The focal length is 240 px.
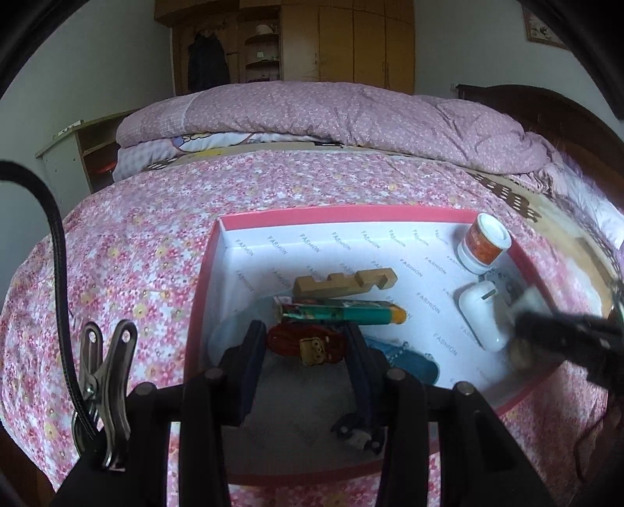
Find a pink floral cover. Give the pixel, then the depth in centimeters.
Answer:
[156, 234], 21.6 centimeters

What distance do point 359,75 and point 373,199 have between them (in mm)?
2846

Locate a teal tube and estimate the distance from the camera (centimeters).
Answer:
(339,312), 12.7 centimeters

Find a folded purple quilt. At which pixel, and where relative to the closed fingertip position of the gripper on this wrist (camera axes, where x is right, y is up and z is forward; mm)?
(312,113), offset (30, 461, 439)

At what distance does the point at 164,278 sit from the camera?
0.566 ft

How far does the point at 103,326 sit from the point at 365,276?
213 millimetres

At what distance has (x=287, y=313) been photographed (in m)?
0.12

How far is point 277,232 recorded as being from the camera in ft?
0.63

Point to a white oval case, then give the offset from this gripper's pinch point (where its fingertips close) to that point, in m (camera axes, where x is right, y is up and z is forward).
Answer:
[482, 312], offset (0.129, 0.002, 0.002)

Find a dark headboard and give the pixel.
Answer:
(546, 113)

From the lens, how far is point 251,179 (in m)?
0.32

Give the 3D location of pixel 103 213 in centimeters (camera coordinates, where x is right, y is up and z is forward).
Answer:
(-31.3, 8.3, 27.5)

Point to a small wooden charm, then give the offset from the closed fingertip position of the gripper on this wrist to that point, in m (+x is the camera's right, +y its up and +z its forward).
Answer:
(308, 345), offset (0.004, -0.004, -0.018)

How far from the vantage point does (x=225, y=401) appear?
2.70 inches

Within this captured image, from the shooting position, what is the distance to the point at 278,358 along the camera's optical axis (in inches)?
5.25

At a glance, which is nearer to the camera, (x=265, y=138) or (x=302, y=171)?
(x=302, y=171)

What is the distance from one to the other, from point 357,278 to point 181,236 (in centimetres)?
16.6

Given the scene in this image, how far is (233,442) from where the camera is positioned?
0.10 meters

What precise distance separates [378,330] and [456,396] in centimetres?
8.7

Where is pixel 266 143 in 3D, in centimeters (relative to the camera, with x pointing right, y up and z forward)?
(-10.2, 35.4, 62.0)

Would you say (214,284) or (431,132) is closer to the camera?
(214,284)

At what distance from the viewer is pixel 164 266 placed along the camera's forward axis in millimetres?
180

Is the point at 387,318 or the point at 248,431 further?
the point at 387,318
